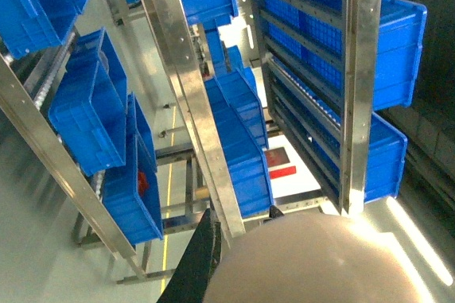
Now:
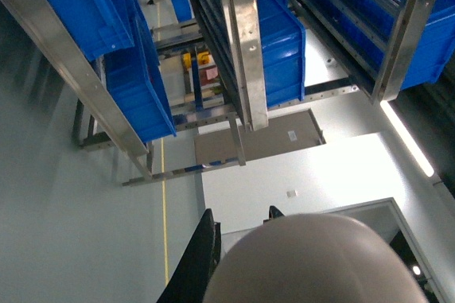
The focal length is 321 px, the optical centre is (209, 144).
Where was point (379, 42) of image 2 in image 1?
[337, 162]
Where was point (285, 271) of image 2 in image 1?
on the gripper
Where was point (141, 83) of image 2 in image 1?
[129, 194]
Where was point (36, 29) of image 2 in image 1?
[46, 154]
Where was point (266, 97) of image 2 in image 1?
[240, 208]
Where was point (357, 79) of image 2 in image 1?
[327, 191]
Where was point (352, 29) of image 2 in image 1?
[321, 147]
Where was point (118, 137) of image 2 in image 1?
[109, 240]
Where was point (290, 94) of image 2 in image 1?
[262, 205]
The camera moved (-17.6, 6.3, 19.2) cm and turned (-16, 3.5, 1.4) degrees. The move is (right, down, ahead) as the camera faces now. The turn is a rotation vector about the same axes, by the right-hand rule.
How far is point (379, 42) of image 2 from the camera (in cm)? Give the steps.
Match in image 1: (337, 162)
Lens distortion: small
Without the rotation = (337, 162) rotated by (16, -3.5, -1.4) degrees = (317, 69)
Shift in x = 317 - 379 = -62 px
Pixels from centre = 317 - 209 = 108 px
Depth = (focal length * move right - pixels from centre * move ahead) / shift = (321 * (-17.6) - 108 * 19.2) / (-62) = (-5649.6 - 2073.6) / (-62) = -7723.2 / (-62) = 124.6 cm
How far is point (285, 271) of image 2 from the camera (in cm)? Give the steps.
Match in image 1: it moves with the camera, so can't triangulate
Depth: about 7.1 cm
